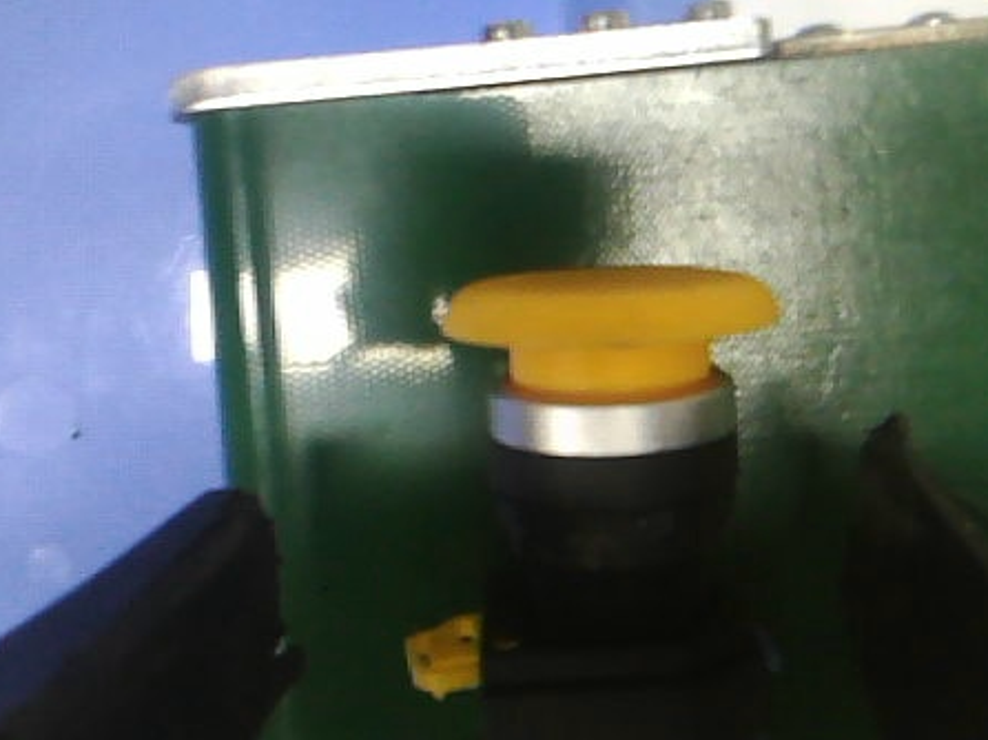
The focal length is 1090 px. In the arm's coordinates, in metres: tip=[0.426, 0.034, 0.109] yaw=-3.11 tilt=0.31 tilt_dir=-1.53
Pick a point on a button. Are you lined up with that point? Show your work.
Button: at (614, 488)
Where the gripper would land: (555, 619)
Error right in the image ~ 0.005 m
Error up in the image ~ 0.016 m
Image right, in the arm's axes = (cos(yaw), sin(yaw)) = (cos(-3.11), sin(-3.11)) = (-1.000, -0.032)
Image up, in the arm's axes = (-sin(yaw), cos(yaw)) = (0.032, -1.000)
Move = error right * image right + error up * image up = 0.005 * (-1.000, -0.032) + 0.016 * (0.032, -1.000) = (-0.004, -0.016) m
New position = tip + move = (0.426, 0.034) + (-0.004, -0.016) = (0.422, 0.018) m
Length of the move = sqrt((-0.004)**2 + (-0.016)**2) = 0.016 m
Lined up (within 0.02 m)? 0.016 < 0.02, so yes
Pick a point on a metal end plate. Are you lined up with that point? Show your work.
Metal end plate: at (472, 63)
Where the gripper would land: (555, 619)
Error right in the image ~ -0.012 m
Error up in the image ~ 0.061 m
Image right, in the arm's axes = (cos(yaw), sin(yaw)) = (cos(-3.11), sin(-3.11)) = (-1.000, -0.032)
Image up, in the arm's axes = (-sin(yaw), cos(yaw)) = (0.032, -1.000)
Move = error right * image right + error up * image up = -0.012 * (-1.000, -0.032) + 0.061 * (0.032, -1.000) = (0.014, -0.061) m
New position = tip + move = (0.426, 0.034) + (0.014, -0.061) = (0.440, -0.027) m
Length of the move = sqrt(0.014**2 + (-0.061)**2) = 0.063 m
Lined up (within 0.02 m)? 0.063 >= 0.02, so no
